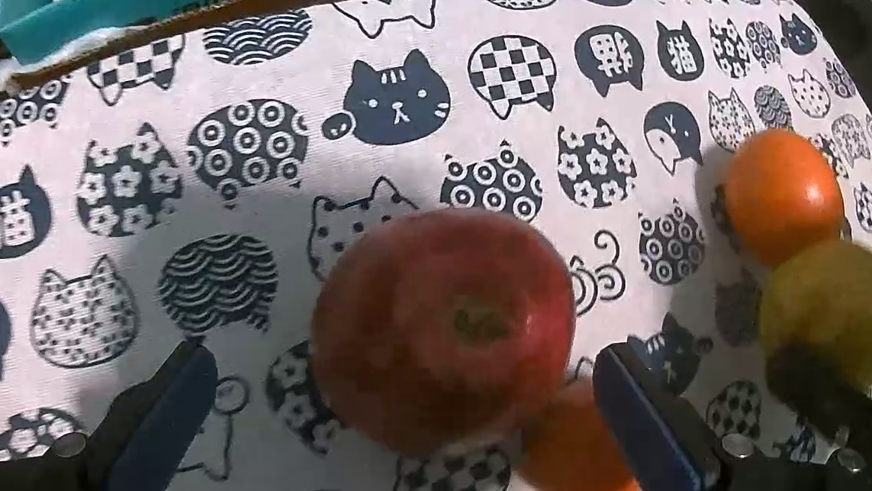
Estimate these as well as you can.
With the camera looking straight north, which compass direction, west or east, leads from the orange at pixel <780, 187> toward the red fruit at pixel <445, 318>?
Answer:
west
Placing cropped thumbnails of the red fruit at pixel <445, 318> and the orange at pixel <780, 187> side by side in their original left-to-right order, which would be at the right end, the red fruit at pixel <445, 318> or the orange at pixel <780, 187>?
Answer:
the orange
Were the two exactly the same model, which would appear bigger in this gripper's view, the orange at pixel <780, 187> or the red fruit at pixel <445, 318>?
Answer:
the red fruit
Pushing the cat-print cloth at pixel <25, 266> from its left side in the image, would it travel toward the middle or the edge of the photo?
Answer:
the middle
